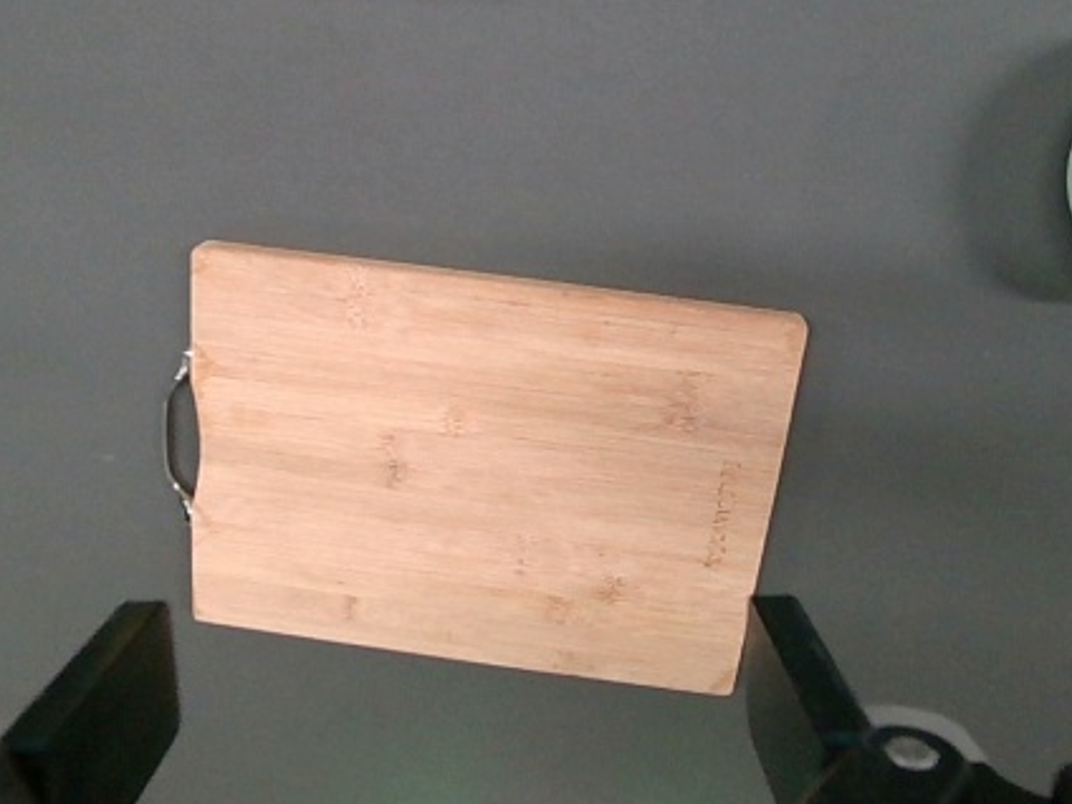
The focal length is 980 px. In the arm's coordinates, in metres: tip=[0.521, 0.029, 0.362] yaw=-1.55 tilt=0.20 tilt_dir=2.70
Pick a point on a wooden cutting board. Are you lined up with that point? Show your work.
Wooden cutting board: at (458, 463)
Spot straight below the gripper: (568, 224)
Gap right in the picture ≈ -0.062 m
Gap up in the picture ≈ -0.135 m
Picture right, in the arm's axes = (cos(yaw), sin(yaw)) = (cos(-1.55), sin(-1.55)) = (0.021, -1.000)
Picture up, in the arm's axes = (-sin(yaw), cos(yaw)) = (1.000, 0.021)
Move = gap right · picture right + gap up · picture up = -0.062 · (0.021, -1.000) + (-0.135) · (1.000, 0.021) = (-0.136, 0.059) m
Target = tip + move = (0.521, 0.029) + (-0.136, 0.059) = (0.385, 0.088) m
Length of the move = √((-0.136)² + 0.059²) = 0.148 m
Lined up (within 0.02 m)? 0.148 ≥ 0.02, so no
